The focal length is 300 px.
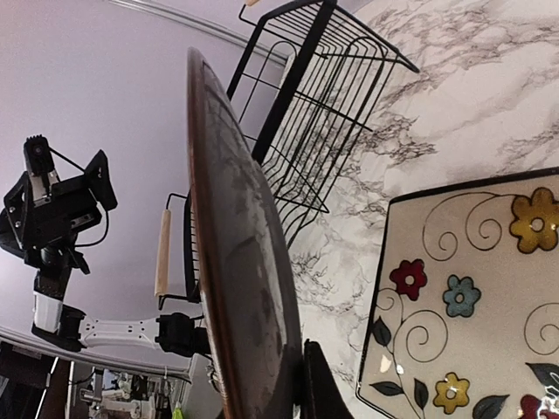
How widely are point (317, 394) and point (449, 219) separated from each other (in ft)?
0.730

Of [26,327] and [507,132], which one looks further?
[26,327]

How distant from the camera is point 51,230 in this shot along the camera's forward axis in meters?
0.286

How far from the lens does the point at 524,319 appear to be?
0.147 m

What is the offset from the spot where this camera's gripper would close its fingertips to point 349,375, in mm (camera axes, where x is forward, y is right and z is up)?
(202, 87, -138)

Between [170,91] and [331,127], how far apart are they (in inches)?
19.33

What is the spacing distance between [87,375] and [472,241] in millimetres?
1129

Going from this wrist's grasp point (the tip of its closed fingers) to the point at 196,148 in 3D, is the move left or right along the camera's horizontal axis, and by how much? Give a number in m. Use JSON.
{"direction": "left", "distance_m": 0.016}

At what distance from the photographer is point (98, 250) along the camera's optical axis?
0.713 m

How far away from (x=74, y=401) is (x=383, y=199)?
3.623 feet

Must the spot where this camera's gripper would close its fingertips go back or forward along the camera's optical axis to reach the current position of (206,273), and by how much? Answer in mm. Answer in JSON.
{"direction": "back", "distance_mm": 43}

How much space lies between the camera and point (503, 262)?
176 millimetres

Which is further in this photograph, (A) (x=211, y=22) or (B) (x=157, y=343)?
(A) (x=211, y=22)

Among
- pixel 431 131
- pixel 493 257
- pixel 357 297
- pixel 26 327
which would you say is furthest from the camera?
pixel 26 327

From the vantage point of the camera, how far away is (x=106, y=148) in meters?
0.690

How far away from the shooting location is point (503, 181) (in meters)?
0.184

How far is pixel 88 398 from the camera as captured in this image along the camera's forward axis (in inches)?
30.32

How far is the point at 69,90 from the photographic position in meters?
0.626

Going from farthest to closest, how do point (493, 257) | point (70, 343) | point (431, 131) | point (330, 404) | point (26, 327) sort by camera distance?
point (26, 327), point (70, 343), point (431, 131), point (493, 257), point (330, 404)

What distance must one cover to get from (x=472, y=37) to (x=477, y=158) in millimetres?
150

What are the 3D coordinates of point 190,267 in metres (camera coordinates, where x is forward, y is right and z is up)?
(0.477, -0.133, -0.099)

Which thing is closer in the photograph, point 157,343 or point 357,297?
point 357,297

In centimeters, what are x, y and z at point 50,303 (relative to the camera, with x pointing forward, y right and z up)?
(41.7, -39.5, -17.2)

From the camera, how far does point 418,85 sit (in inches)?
12.47

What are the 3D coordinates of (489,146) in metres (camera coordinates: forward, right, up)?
(0.219, 0.196, 0.055)

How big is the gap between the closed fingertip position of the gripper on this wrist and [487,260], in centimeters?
19.2

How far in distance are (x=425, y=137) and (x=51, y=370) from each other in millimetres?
1181
